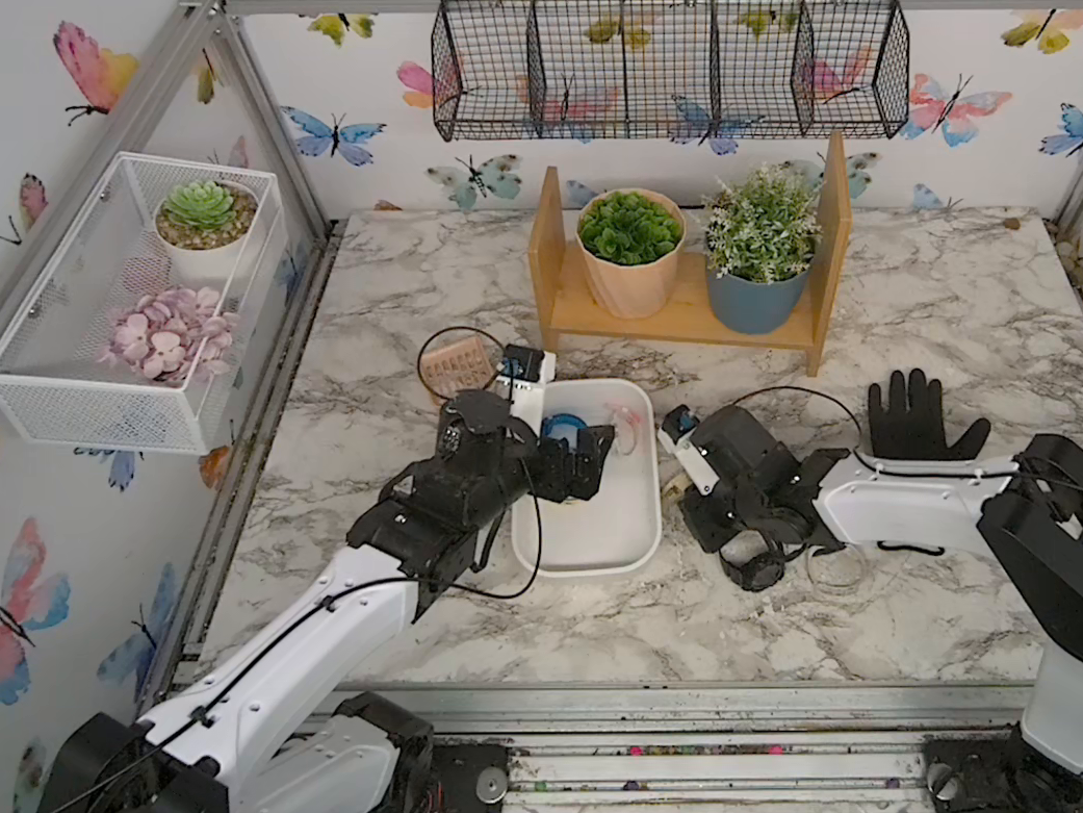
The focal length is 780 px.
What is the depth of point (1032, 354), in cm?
107.8
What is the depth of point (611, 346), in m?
1.080
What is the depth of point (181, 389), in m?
0.612
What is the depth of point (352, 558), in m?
0.569
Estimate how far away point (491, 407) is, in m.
0.650
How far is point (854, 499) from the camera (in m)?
0.628
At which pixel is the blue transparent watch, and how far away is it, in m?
(557, 426), 0.992 m
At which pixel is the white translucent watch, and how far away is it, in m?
(834, 573), 0.890 m
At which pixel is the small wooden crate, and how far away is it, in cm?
(466, 365), 105.8 cm
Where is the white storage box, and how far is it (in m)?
(616, 531), 0.942 m
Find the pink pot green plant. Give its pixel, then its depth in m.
(629, 239), 0.946 m
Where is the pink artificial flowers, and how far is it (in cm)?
(168, 334), 63.1 cm
